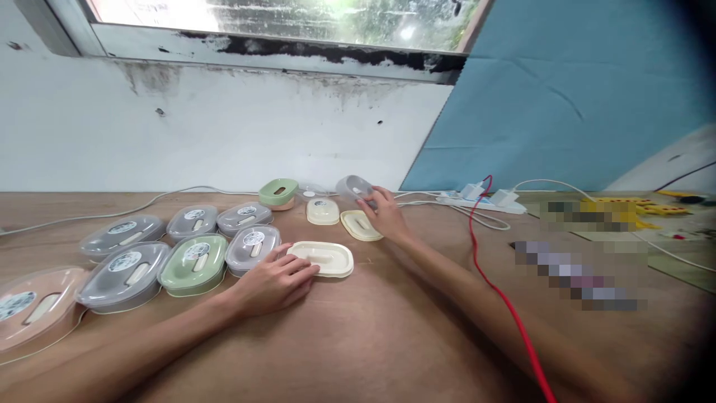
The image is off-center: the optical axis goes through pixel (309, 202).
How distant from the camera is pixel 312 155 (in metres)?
0.548

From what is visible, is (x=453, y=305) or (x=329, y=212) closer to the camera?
(x=453, y=305)

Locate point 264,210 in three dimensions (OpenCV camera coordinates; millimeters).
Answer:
(-117, 29, 465)

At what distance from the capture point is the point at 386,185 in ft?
2.198

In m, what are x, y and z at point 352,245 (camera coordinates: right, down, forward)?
(0.099, 0.131, 0.408)

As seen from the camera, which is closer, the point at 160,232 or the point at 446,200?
the point at 160,232

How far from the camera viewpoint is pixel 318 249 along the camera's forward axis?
0.371 meters

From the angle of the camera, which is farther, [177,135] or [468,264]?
[177,135]

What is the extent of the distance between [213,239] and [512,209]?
34.88 inches

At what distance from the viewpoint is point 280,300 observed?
0.824ft

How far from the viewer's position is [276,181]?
531mm

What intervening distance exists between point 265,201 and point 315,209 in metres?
0.139

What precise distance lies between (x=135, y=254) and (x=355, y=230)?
0.441 metres

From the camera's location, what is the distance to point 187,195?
1.955 ft

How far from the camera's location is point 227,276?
0.331 meters

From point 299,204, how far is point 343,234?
18.8 centimetres

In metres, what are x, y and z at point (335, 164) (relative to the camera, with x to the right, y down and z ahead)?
(0.087, -0.160, 0.575)

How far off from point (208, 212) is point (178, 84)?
0.393 meters

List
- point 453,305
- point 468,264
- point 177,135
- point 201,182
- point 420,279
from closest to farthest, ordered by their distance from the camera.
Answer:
point 453,305
point 420,279
point 468,264
point 177,135
point 201,182

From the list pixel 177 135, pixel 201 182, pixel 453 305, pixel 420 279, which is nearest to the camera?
pixel 453 305

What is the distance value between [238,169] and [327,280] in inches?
18.84

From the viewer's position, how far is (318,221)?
0.475m

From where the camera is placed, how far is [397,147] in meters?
0.553
